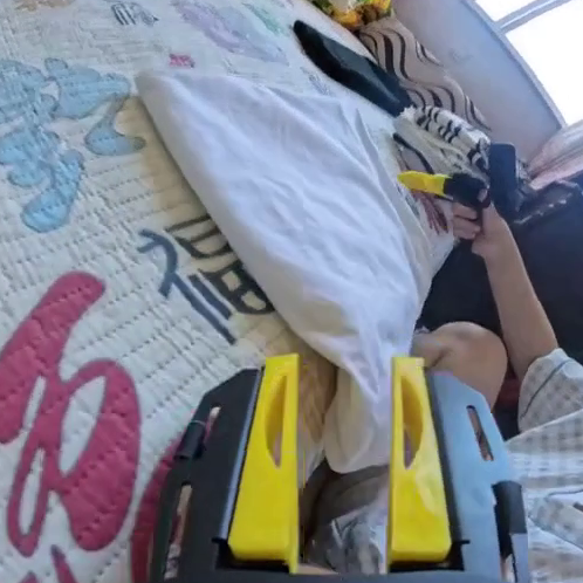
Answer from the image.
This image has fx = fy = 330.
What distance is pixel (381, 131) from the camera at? approx. 62.1 centimetres
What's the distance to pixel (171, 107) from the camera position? approx. 23.5 centimetres
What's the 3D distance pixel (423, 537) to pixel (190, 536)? approx. 5.1 centimetres
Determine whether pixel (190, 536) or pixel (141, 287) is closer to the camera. pixel (190, 536)
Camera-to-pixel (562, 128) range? approx. 114.6 centimetres
